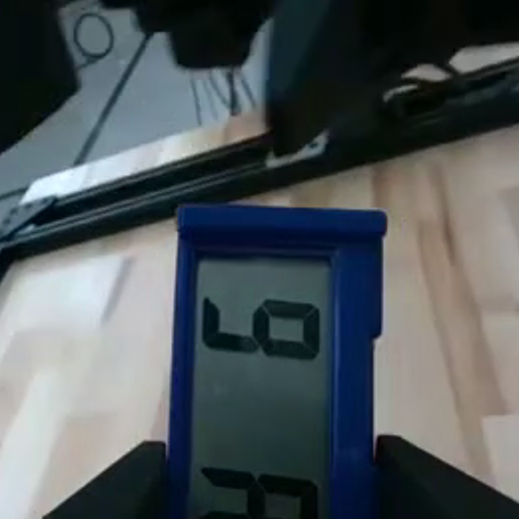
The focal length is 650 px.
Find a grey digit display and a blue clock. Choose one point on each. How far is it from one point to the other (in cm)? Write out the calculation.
Grey digit display: at (260, 362), depth ~ 9.9 cm
Blue clock: at (278, 290), depth ~ 10.1 cm
Offset in the image plane ~ 1.2 cm
Depth offset = 10.1 - 9.9 = 0.2 cm
Total distance = sqrt(offset in the image plane**2 + depth offset**2) = sqrt(1.2**2 + 0.2**2) = 1.2 cm
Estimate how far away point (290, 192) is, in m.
0.543
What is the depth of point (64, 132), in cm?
359.2
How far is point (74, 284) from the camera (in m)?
0.569
